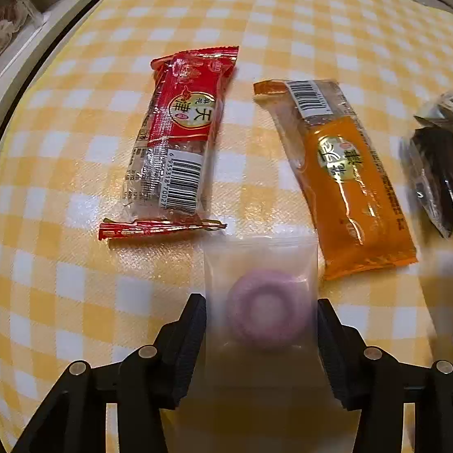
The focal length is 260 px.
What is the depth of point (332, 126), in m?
0.116
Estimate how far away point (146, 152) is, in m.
0.105
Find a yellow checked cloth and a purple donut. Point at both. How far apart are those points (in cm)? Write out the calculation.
Yellow checked cloth: at (64, 295), depth: about 10.9 cm
Purple donut: at (269, 304), depth: about 10.7 cm
Offset across the image: about 11.0 cm
Depth offset = 10.9 - 10.7 = 0.2 cm
Total distance = sqrt(offset across the image^2 + depth offset^2) = sqrt(11.0^2 + 0.2^2) = 11.0 cm
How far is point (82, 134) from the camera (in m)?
0.126
